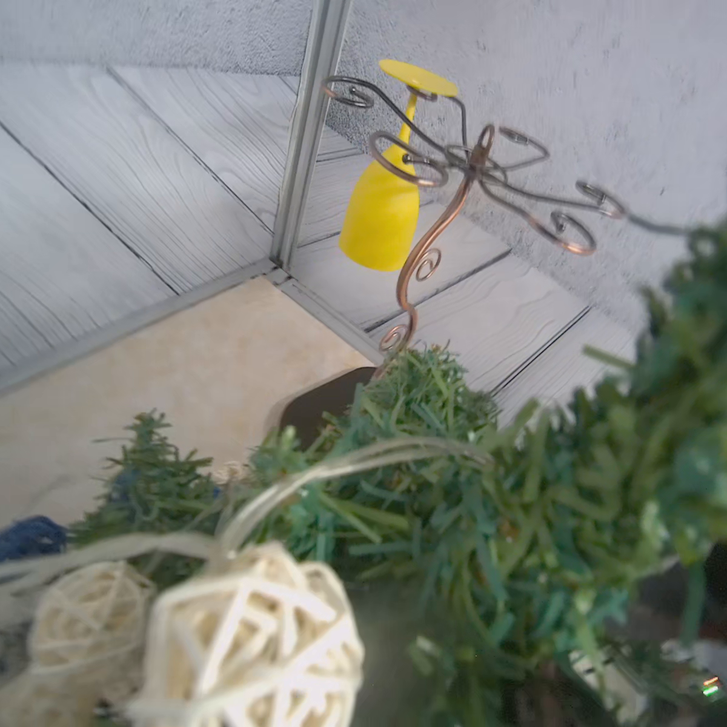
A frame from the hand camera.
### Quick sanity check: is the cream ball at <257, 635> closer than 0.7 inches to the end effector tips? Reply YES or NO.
NO

